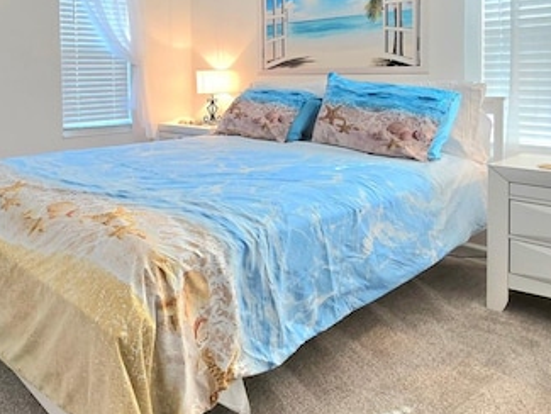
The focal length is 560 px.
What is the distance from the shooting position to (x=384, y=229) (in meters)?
2.24

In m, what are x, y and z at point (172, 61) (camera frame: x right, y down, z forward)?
(-0.92, -1.29, 4.78)

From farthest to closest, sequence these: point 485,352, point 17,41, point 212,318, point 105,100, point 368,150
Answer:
point 105,100 → point 17,41 → point 368,150 → point 485,352 → point 212,318

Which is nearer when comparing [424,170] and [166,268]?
[166,268]

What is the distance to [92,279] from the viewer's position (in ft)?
4.42

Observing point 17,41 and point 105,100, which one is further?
point 105,100

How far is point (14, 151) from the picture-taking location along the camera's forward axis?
12.3 feet

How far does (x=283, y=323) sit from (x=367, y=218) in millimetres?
589

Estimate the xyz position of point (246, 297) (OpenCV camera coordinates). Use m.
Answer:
(-0.09, 0.25, 1.60)

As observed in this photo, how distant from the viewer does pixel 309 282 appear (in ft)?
6.10

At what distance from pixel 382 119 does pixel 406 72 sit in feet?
2.58

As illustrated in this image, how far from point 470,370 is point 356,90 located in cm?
161

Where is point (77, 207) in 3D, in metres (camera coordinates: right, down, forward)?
(-0.64, 0.00, 1.70)

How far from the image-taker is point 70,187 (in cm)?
197

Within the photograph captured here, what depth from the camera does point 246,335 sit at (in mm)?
1610

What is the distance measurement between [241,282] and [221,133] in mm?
2208

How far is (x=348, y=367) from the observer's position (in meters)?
2.12

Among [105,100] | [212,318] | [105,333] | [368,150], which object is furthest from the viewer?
[105,100]

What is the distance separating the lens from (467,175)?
2.88 m

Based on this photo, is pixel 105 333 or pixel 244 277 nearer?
pixel 105 333

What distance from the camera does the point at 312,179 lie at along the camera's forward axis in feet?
7.31

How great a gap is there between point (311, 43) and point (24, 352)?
3.10 m

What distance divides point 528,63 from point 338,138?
3.39ft
